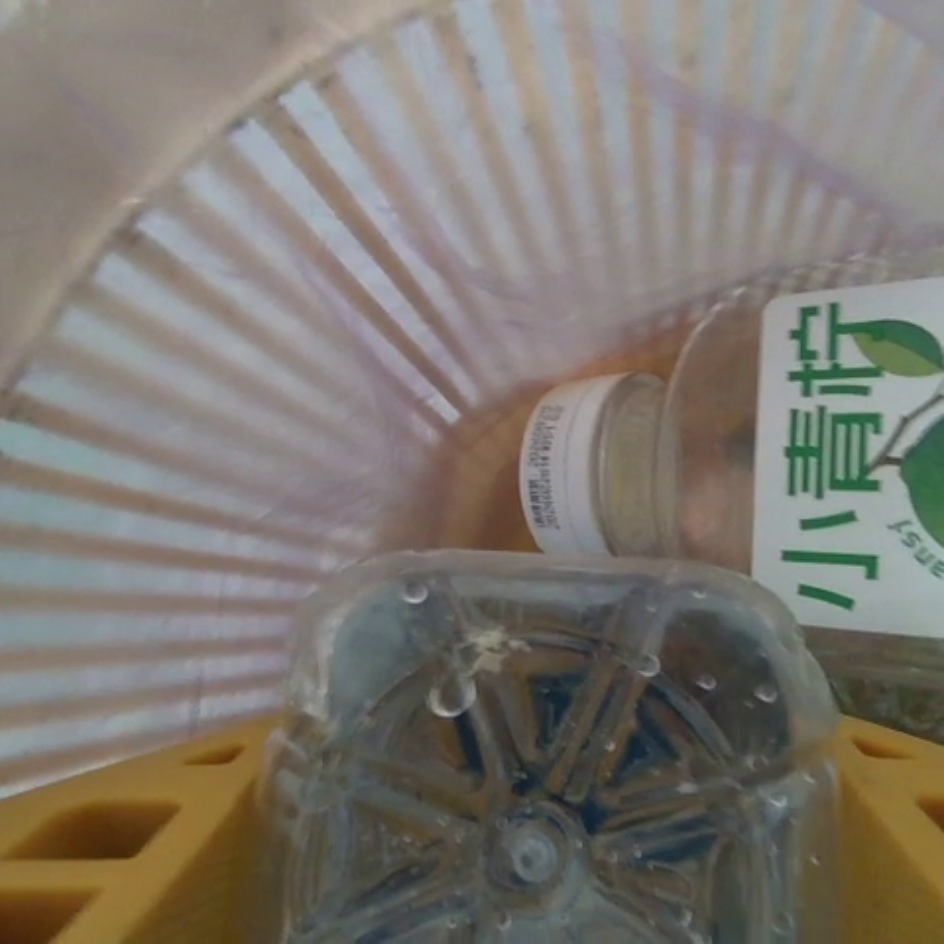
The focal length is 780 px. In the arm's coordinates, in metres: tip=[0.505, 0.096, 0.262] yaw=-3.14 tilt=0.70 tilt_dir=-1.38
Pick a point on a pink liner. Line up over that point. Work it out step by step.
Pink liner: pixel (126, 138)
Going straight down, the gripper lands at: (545, 752)
Offset right in the picture ≈ -0.029 m
Offset up in the picture ≈ 0.055 m
Picture right, in the arm's axes = (cos(yaw), sin(yaw)) = (cos(-3.14), sin(-3.14)) = (-1.000, -0.002)
Picture up, in the arm's axes = (-sin(yaw), cos(yaw)) = (0.002, -1.000)
Move = offset right × picture right + offset up × picture up = -0.029 × (-1.000, -0.002) + 0.055 × (0.002, -1.000) = (0.029, -0.055) m
Target = tip + move = (0.505, 0.096) + (0.029, -0.055) = (0.534, 0.041) m
Distance to move = √(0.029² + (-0.055)²) = 0.062 m
Already lined up (within 0.02 m)? 0.062 ≥ 0.02, so no
